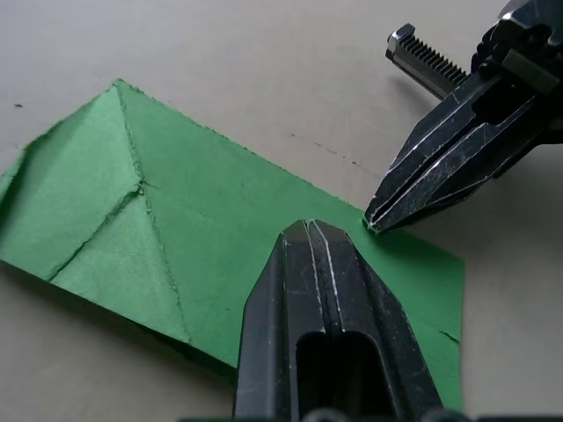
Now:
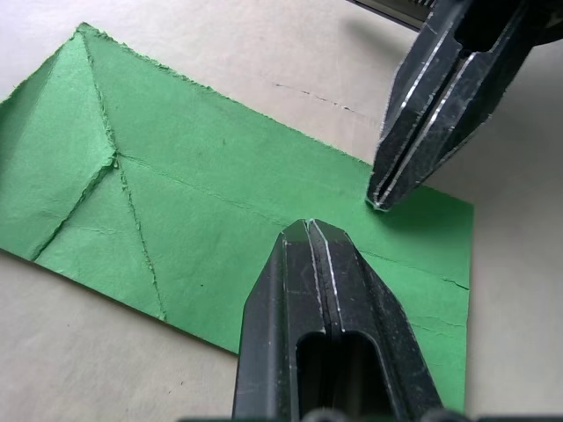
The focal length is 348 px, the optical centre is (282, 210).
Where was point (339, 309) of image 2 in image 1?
on the gripper
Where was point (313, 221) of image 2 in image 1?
on the gripper
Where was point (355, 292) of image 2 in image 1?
on the gripper
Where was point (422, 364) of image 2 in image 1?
on the gripper
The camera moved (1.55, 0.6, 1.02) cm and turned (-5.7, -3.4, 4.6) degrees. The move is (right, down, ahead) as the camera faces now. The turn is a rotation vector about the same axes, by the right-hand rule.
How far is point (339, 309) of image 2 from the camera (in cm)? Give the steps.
Match in image 1: it moves with the camera, so can't triangulate
Depth by eye ~ 6.0 cm
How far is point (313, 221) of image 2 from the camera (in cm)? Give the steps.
Match in image 1: it moves with the camera, so can't triangulate
Depth by eye ~ 9.1 cm
